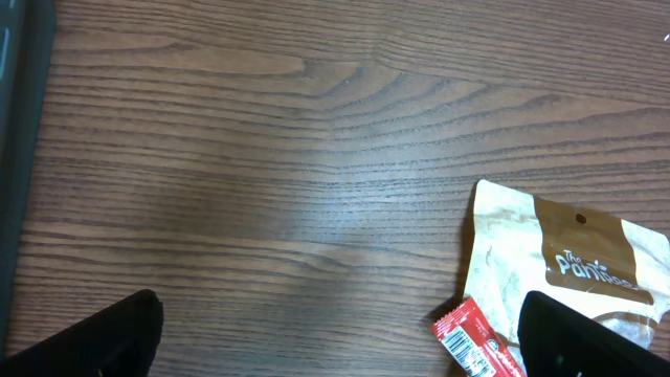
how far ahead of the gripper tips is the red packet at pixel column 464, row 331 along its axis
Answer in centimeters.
8.1 centimeters.

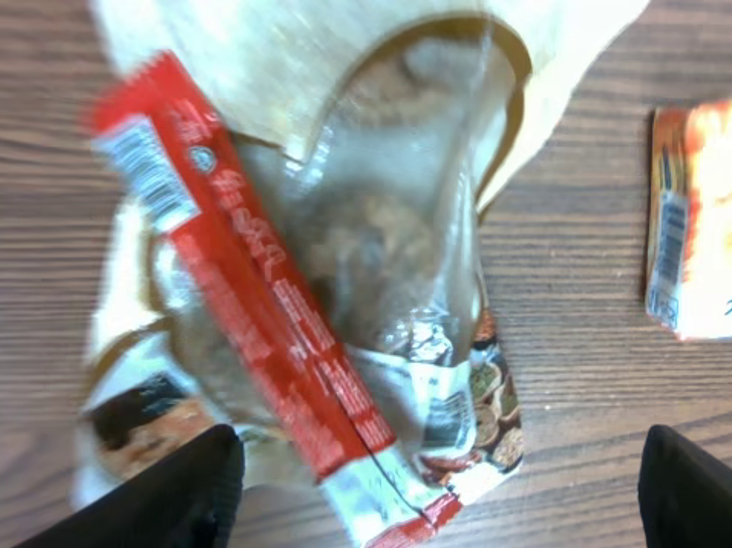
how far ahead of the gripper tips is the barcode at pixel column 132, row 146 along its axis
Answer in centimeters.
6.8 centimeters.

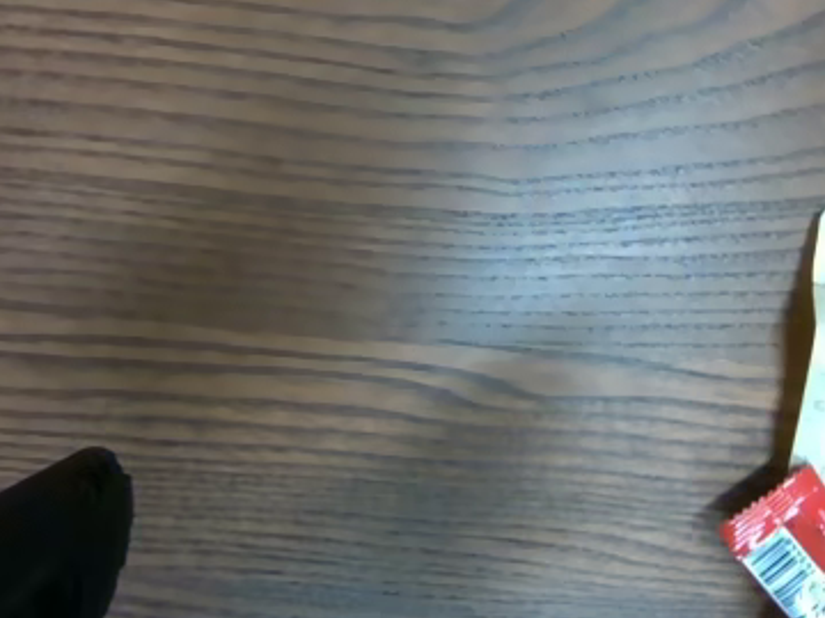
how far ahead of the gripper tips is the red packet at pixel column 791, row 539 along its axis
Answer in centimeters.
8.1 centimeters.

